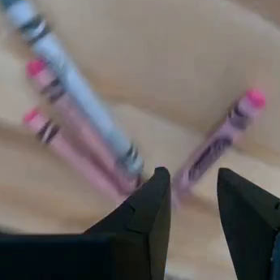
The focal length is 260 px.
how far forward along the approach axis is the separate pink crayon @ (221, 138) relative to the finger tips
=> 1.2 cm
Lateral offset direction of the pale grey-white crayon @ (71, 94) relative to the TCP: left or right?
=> left
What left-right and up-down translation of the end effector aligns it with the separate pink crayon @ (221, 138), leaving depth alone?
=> right: 1.1 cm; up: 1.3 cm
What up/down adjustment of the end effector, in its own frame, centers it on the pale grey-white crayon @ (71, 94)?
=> up: 3.4 cm
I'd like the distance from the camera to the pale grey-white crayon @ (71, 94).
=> 10.2 cm
